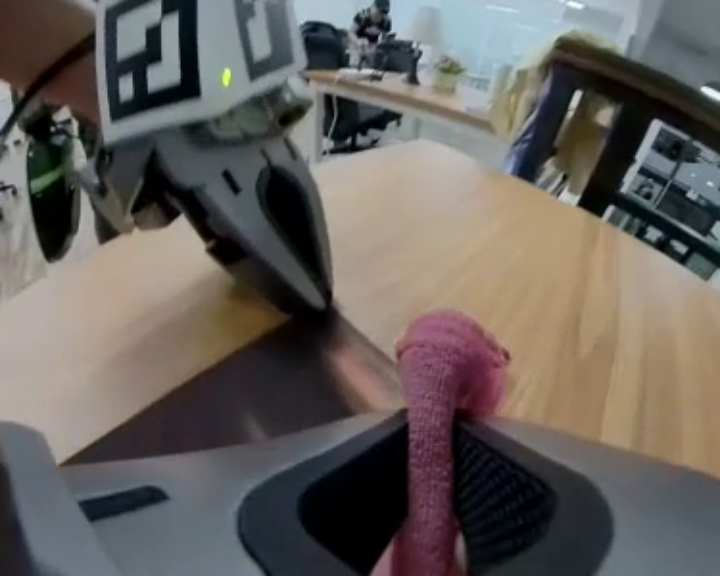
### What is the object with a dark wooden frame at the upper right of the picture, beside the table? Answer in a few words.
A chair

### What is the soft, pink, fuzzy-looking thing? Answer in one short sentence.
It is a piece of pink cloth, like a towel.

### Between the spot at <223, 252> and the cloth near <442, 365>, what's the distance? A rough figure will do. Tell me briefly.
124mm

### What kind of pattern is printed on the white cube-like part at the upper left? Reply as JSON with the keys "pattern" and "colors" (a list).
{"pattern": "blocky square fiducial marker", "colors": ["black", "white"]}

